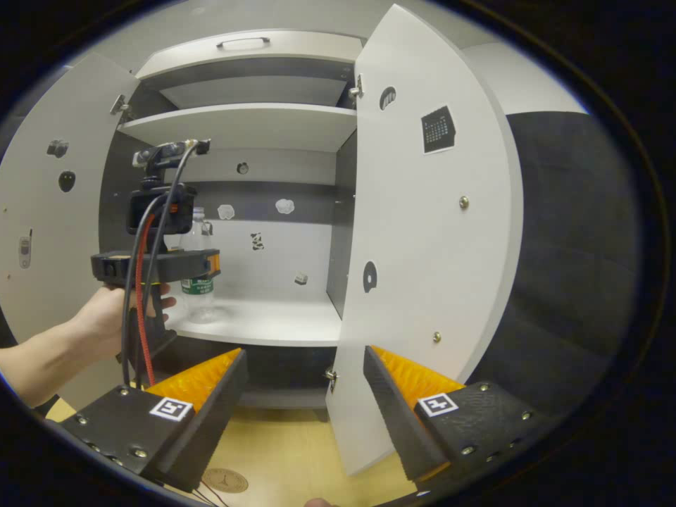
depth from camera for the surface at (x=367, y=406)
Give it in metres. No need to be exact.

Approximately 0.22 m.

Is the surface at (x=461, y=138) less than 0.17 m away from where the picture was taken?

Yes.

